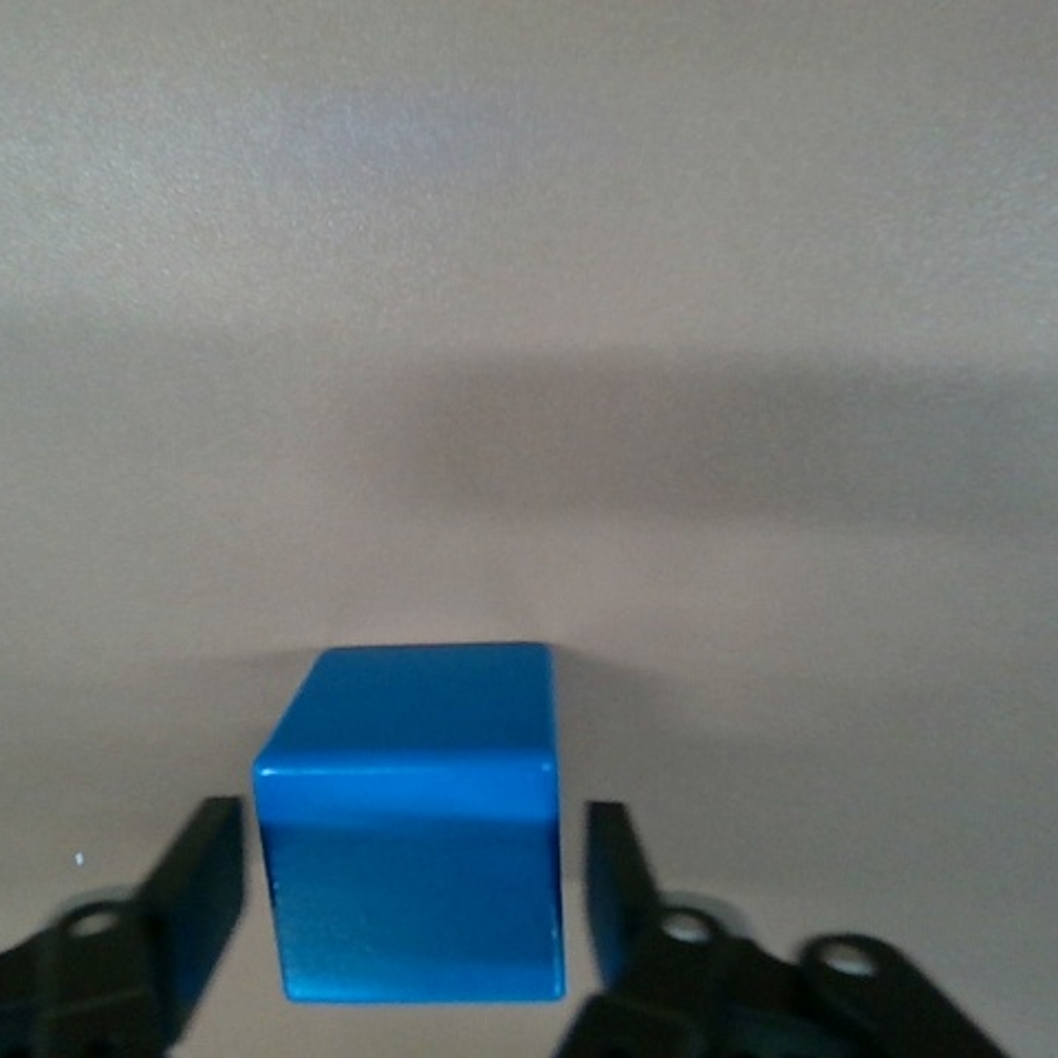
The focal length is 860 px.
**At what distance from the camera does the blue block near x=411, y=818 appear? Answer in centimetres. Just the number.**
13.7

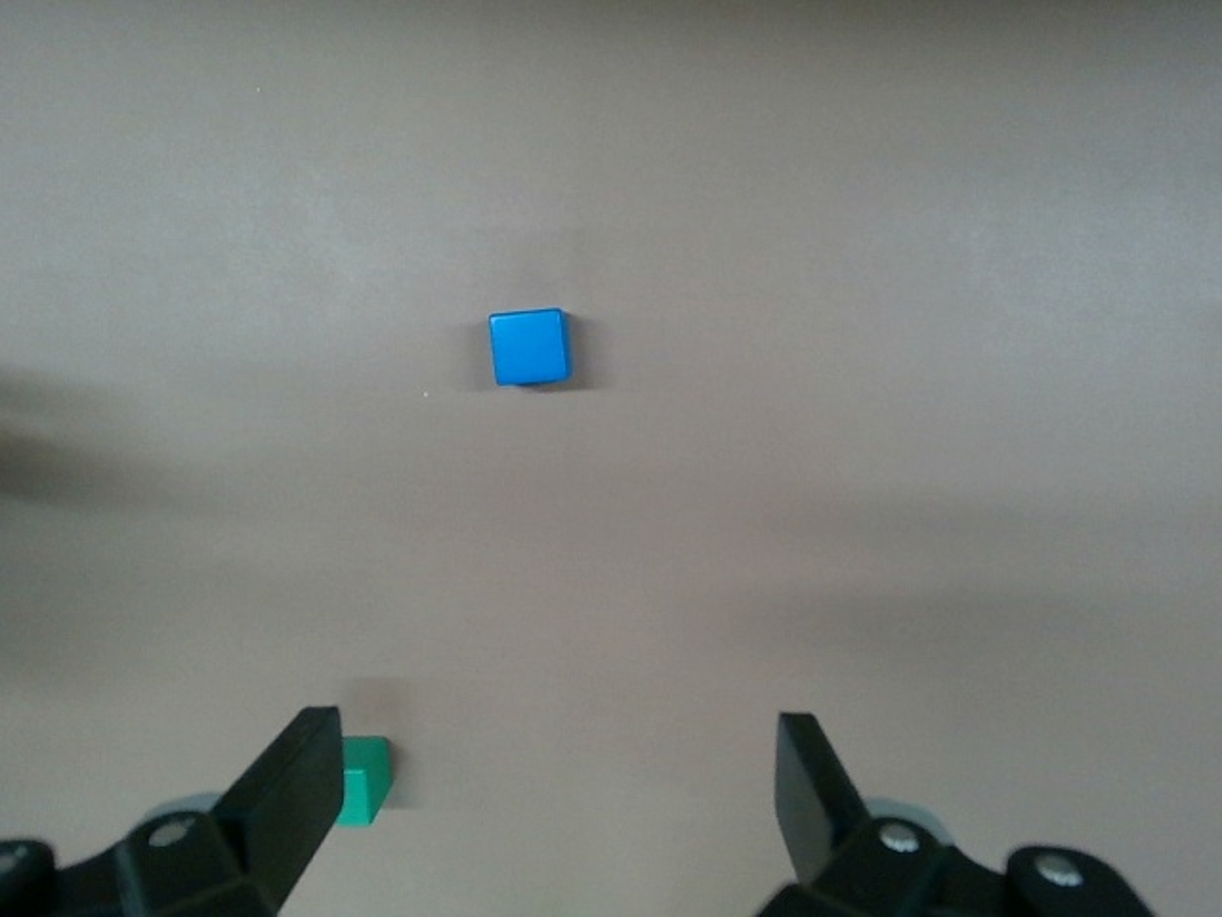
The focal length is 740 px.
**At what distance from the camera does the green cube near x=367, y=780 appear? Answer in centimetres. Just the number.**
58.0

